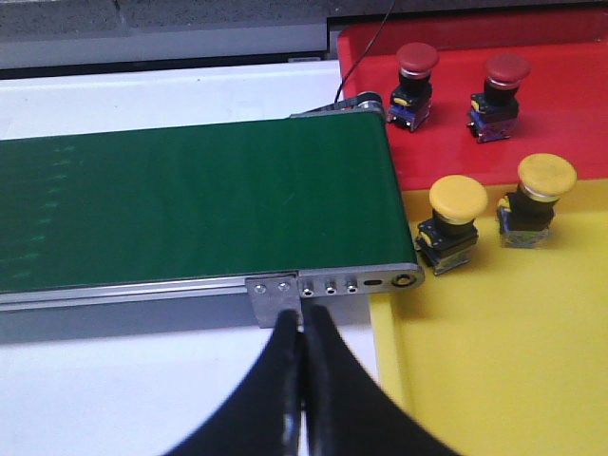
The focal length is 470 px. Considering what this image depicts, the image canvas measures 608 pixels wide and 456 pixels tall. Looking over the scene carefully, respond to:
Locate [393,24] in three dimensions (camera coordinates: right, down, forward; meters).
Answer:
(0.104, -0.214, 0.524)

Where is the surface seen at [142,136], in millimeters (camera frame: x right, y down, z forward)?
(-129, -66, 382)

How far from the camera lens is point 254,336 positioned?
1.137 ft

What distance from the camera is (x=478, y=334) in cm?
33.3

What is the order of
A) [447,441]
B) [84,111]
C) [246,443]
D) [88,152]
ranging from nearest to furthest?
[246,443] < [447,441] < [88,152] < [84,111]

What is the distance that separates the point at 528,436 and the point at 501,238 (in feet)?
0.490

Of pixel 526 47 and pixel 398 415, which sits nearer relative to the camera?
pixel 398 415

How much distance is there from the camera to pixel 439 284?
36.0 centimetres

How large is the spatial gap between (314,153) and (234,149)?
0.064 metres

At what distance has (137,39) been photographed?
0.538 m

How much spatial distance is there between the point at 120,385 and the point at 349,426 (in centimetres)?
30.9

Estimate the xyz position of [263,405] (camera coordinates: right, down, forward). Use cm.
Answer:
(-0.6, 2.9, 7.3)

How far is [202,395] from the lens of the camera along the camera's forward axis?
32.2cm

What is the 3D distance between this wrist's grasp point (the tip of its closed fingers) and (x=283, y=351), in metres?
0.028

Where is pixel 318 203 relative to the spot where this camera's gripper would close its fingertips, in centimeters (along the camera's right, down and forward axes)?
(1.0, -4.1, 21.2)

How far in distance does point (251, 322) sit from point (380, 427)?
29.5 centimetres

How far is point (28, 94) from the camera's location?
551mm

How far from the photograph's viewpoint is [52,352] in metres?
0.349

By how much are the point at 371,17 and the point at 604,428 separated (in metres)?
0.433

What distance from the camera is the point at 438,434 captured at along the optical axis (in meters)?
0.296

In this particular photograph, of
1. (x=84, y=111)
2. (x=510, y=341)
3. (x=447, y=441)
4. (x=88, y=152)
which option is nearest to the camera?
(x=447, y=441)

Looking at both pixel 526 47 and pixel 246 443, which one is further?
pixel 526 47

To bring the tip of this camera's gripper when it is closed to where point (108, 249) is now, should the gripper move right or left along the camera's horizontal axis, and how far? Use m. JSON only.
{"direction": "left", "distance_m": 0.131}

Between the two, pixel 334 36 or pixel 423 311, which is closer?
pixel 423 311

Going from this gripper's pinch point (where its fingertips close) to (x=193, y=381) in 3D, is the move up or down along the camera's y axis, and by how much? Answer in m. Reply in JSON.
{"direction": "down", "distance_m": 0.083}

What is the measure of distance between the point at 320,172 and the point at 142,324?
0.586 feet

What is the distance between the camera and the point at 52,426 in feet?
1.037
